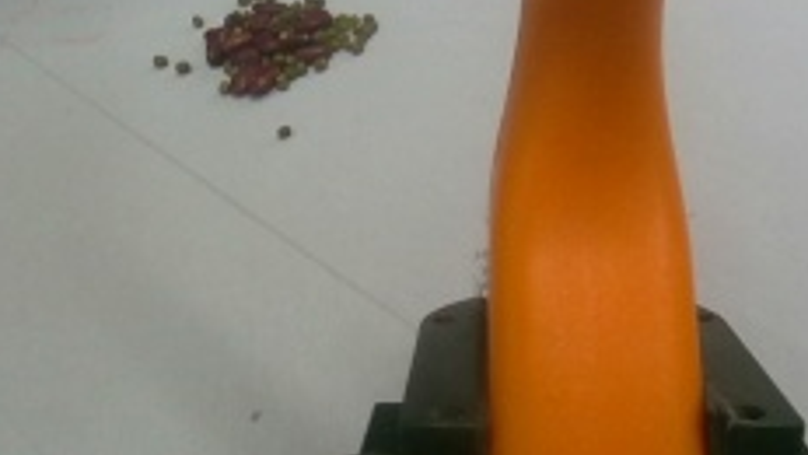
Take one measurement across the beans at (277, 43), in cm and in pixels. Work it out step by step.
Physical size ~ 6.2 cm
Edges: (208, 43), (365, 43)
Apparent size = 365 - 208 = 157 px
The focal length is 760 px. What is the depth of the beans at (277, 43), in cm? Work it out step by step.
Distance from the camera = focal length * physical size / apparent size = 760 * 6.2 / 157 = 30.0 cm
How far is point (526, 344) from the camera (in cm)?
8.2
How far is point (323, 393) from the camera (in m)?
0.209
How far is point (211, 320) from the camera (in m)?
0.225
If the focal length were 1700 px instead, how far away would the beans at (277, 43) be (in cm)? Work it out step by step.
Distance from the camera = focal length * physical size / apparent size = 1700 * 6.2 / 157 = 67.1 cm
